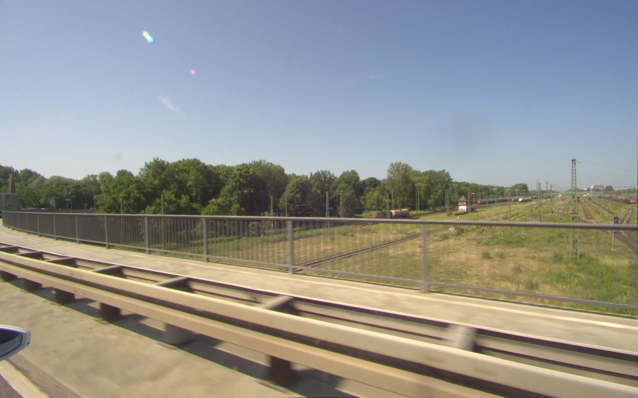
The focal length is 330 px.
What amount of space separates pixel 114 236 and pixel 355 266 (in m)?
38.4

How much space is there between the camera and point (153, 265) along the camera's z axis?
22.5 ft

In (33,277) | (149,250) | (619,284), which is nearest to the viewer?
(33,277)

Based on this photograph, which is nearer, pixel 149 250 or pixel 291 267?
pixel 149 250

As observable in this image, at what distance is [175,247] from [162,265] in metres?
0.89

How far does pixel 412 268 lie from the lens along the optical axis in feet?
144

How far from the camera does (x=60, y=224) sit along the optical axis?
12330 mm

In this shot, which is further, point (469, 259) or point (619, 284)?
point (469, 259)

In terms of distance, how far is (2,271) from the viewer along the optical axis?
603 centimetres

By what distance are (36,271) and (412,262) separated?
4790cm

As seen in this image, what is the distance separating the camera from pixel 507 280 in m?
37.7

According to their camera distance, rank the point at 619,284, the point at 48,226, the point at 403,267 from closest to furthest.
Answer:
the point at 48,226, the point at 619,284, the point at 403,267

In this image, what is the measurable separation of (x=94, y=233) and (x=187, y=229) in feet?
16.0

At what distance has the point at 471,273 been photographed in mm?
40975

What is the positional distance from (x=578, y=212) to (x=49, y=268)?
57.2m

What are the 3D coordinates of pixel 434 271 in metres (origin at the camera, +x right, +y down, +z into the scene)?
(14.98, 8.31, 42.63)

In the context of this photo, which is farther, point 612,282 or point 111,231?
point 612,282

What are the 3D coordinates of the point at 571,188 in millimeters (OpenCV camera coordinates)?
(35462, -2180, 45861)

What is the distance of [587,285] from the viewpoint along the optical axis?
1270 inches

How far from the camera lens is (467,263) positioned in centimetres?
4689

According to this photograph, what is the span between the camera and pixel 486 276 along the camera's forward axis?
3894 centimetres

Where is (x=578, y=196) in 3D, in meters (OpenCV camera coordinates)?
(36.04, -1.09, 45.49)

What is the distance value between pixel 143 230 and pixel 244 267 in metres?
40.4
